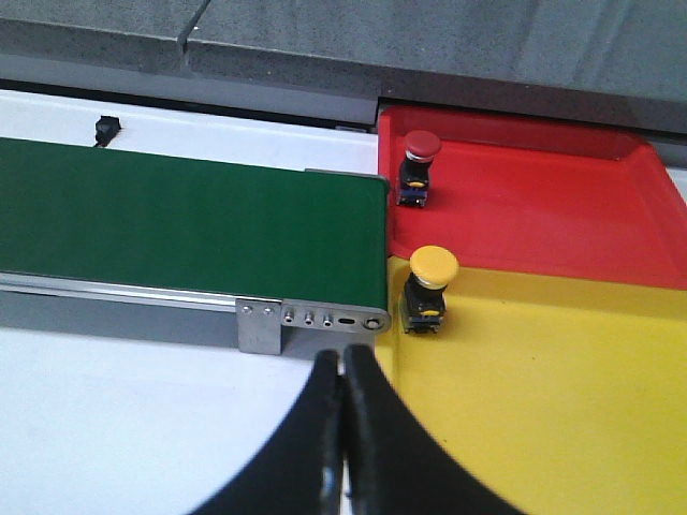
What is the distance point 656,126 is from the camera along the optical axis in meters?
0.60

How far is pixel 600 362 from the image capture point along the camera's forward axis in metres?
0.44

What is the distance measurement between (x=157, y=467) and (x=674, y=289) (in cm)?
44.4

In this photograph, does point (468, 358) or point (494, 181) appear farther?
point (494, 181)

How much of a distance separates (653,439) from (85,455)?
40.9 cm

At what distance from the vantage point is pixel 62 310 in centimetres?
44.1

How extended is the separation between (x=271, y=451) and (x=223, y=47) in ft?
1.87

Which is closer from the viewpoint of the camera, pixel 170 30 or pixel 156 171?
pixel 156 171

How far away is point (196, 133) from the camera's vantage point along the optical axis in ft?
2.03

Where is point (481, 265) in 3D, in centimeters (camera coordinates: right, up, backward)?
(12.5, -1.8, -46.8)

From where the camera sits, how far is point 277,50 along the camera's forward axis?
57.8 cm

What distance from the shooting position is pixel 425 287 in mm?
409

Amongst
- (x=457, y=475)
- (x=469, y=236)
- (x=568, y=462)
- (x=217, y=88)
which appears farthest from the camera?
(x=217, y=88)

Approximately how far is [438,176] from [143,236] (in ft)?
1.09

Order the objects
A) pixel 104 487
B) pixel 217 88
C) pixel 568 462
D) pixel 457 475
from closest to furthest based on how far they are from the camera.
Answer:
pixel 457 475
pixel 104 487
pixel 568 462
pixel 217 88

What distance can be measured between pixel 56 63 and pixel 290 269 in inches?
16.97

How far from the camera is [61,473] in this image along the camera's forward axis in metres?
0.35

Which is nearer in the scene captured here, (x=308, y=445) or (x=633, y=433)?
(x=308, y=445)

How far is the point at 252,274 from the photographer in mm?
394

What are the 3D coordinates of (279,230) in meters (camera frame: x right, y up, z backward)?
(-0.049, 0.012, -0.428)

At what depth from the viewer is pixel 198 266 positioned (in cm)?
39.4

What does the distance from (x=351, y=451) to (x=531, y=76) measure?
1.911ft

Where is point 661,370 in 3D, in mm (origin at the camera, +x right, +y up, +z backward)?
(267, -104, -442)
